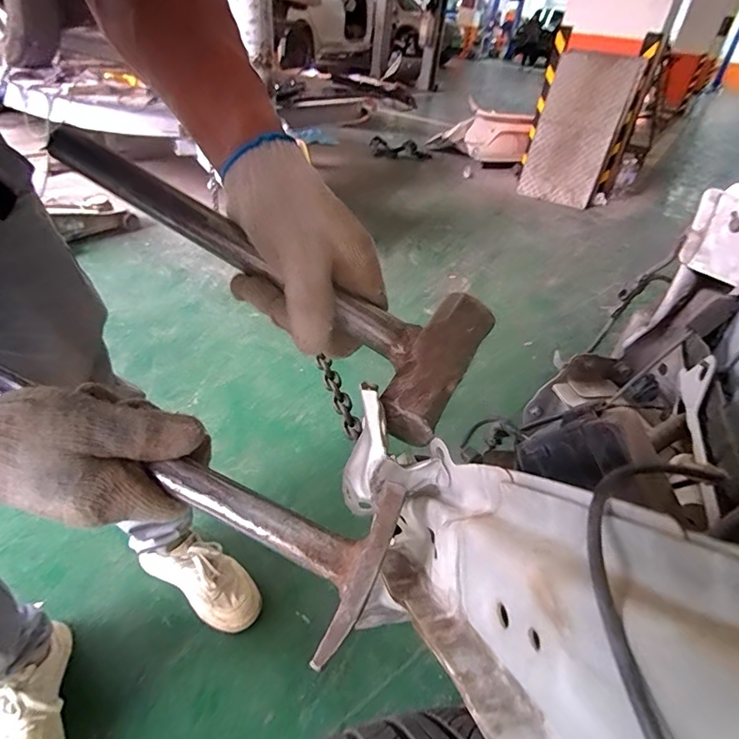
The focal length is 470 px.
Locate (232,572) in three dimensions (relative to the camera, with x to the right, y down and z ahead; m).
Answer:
(-0.256, 0.378, 0.880)

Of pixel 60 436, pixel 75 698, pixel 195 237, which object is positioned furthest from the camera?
pixel 75 698

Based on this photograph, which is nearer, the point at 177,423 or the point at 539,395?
the point at 177,423

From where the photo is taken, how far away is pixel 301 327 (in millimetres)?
294

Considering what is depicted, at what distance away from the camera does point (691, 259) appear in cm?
49.5

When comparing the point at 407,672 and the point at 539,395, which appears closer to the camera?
the point at 539,395

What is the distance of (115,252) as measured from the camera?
77.54 inches

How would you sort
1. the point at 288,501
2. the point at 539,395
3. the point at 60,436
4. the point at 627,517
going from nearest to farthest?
the point at 627,517 < the point at 60,436 < the point at 539,395 < the point at 288,501

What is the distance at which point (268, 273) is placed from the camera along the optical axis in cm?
31.1

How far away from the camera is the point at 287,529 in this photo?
0.262m

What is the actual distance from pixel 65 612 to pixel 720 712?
103.3 centimetres

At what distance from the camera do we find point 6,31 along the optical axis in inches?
79.92

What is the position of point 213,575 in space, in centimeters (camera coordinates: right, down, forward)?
(-28.0, 37.0, 84.8)

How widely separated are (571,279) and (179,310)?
190.4 centimetres

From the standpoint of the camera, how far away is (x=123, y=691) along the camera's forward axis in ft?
2.538

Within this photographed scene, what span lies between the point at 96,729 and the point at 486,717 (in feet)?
2.779

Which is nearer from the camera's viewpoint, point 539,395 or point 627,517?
point 627,517

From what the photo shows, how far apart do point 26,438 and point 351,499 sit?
0.182 metres

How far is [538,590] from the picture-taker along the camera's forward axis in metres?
0.163

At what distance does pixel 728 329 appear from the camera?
455 mm

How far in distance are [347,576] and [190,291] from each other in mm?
1766

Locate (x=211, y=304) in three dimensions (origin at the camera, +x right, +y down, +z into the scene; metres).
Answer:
(-0.594, -0.244, 1.772)

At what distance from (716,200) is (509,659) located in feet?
1.620
